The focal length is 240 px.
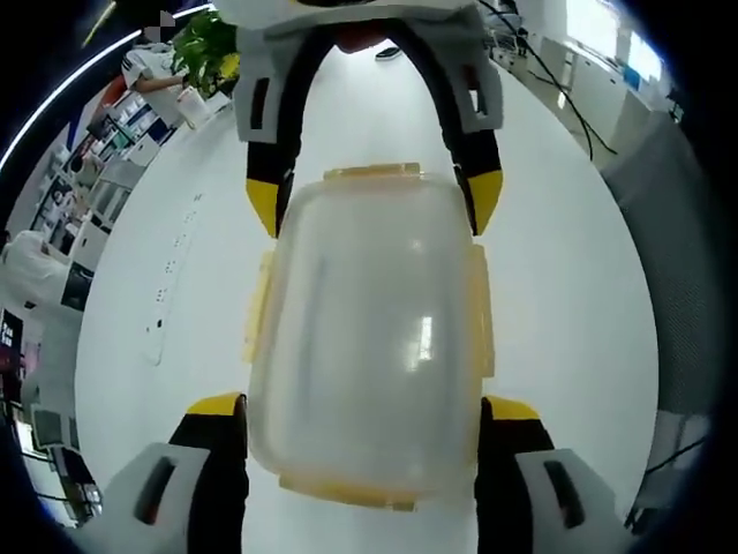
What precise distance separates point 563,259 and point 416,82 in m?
0.391

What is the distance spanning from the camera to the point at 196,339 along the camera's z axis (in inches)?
8.23

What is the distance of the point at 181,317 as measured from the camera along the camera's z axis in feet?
0.739

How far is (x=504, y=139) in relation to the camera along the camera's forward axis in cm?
23.2

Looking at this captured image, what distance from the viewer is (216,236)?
0.259 m

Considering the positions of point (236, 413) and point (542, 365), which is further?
point (542, 365)

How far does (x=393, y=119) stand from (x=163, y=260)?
0.397 meters

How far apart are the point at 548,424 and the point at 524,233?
0.161 m

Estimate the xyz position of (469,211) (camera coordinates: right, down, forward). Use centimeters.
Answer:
(5.8, -4.1, 12.3)

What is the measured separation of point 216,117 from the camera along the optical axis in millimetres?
497

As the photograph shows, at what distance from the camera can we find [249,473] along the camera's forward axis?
147mm

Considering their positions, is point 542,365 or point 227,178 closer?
point 542,365

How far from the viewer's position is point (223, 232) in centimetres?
25.8

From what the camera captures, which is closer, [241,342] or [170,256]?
[241,342]

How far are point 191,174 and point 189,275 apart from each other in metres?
0.272

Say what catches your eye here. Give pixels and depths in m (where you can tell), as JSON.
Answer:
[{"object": "person", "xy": [150, 64]}, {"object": "clear plastic food container", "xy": [364, 335]}, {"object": "white table", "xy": [577, 289]}, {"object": "green plant", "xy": [208, 52]}, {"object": "white power strip", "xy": [171, 277], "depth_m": 0.256}]

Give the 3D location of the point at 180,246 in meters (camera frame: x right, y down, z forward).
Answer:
(-0.268, -0.056, 0.275)

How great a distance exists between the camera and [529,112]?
0.252 meters
